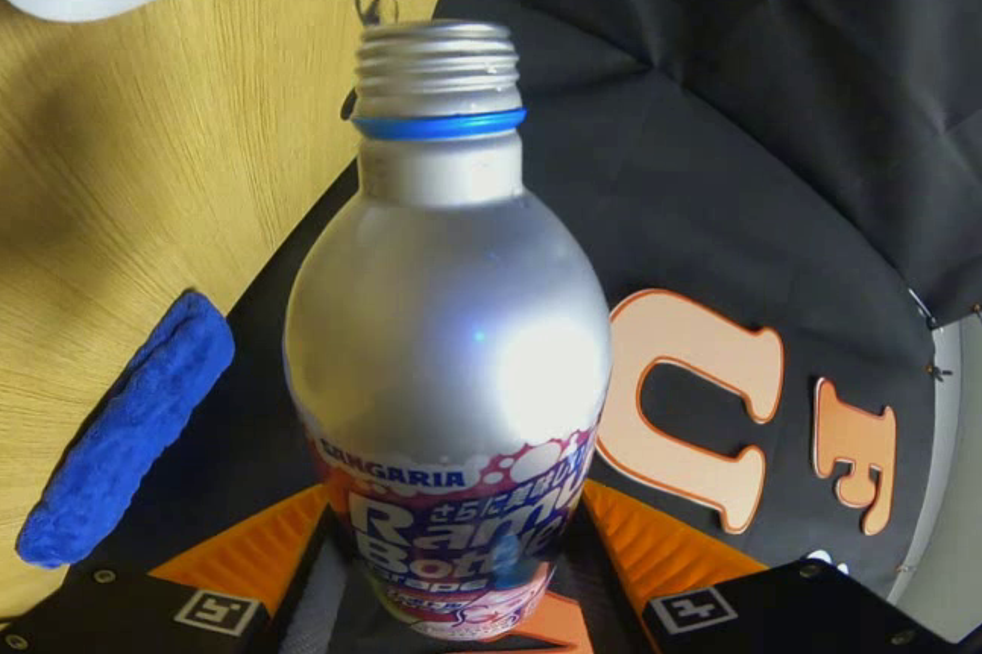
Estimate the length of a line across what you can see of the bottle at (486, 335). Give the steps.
True span ≈ 5.8 cm
Edge pixels: (291, 293), (609, 362)
Span in pixels = √((609 - 291)² + (362 - 293)²) = 325 px
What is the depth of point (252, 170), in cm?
37.6
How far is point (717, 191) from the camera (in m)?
0.572
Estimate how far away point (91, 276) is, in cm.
24.2
